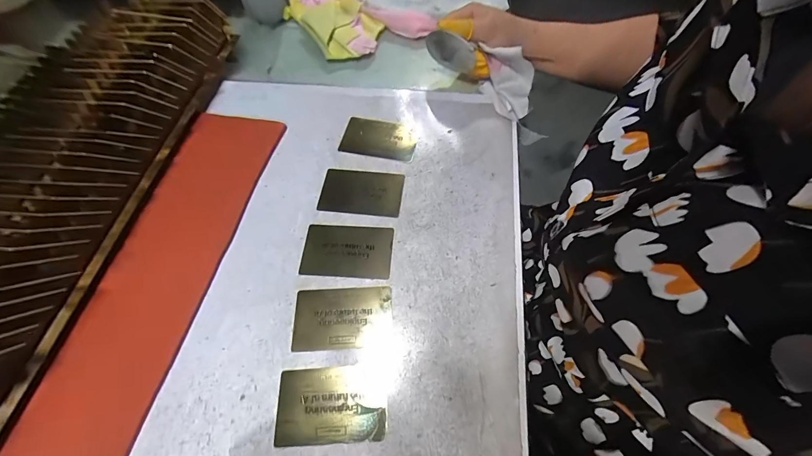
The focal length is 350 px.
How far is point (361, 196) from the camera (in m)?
0.36
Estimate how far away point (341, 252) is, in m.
0.33
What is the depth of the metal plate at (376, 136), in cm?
38.8
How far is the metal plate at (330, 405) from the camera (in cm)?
26.7
